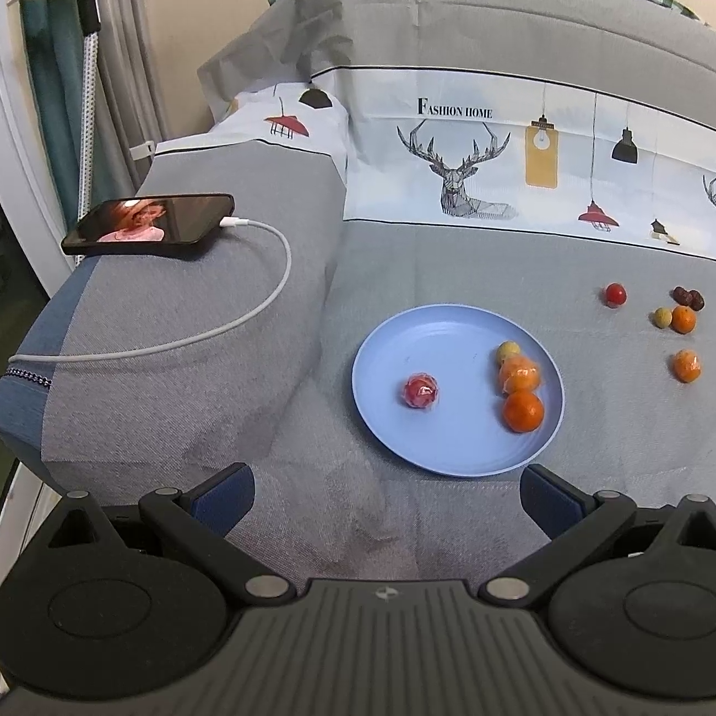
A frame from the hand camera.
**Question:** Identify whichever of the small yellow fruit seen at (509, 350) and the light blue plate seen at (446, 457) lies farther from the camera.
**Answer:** small yellow fruit

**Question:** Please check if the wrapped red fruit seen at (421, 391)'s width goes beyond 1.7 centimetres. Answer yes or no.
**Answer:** yes

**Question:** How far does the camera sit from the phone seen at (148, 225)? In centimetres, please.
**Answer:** 28.3

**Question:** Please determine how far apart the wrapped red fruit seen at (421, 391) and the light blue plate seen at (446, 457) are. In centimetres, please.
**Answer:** 6.2

